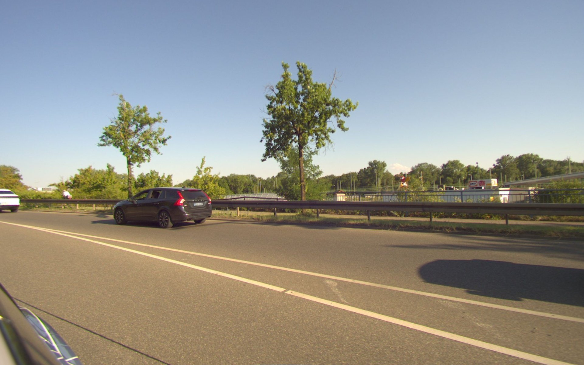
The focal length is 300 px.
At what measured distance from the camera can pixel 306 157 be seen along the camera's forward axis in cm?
1634

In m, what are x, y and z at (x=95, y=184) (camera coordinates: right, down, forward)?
(-19.42, 0.32, 30.63)

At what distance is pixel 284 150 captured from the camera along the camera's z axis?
14.6m

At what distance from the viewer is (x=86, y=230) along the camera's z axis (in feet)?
36.1

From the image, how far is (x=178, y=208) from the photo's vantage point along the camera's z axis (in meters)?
10.4

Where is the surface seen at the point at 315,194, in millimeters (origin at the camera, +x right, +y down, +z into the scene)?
(1516, 665, 16331)

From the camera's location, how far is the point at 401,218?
13358 millimetres

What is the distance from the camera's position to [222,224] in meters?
11.5

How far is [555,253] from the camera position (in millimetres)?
5991

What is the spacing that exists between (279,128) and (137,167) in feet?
42.2

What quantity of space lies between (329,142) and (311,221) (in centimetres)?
482

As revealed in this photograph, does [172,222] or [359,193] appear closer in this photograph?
[172,222]

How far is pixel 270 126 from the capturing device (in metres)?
13.1

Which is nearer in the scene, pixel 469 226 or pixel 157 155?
pixel 469 226

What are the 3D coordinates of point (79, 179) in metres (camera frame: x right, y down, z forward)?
(-21.94, -0.26, 32.04)

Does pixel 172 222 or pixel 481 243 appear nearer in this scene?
pixel 481 243

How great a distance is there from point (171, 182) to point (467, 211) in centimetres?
2777

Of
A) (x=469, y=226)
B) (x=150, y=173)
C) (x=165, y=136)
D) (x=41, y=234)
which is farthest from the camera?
(x=150, y=173)

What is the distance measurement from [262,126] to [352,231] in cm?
622

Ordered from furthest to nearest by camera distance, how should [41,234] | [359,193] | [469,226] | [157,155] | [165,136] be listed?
[157,155], [165,136], [359,193], [41,234], [469,226]

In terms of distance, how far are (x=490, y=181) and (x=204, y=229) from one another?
1163 inches

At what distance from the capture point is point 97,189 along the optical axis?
31.2 meters

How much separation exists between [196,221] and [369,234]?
555cm
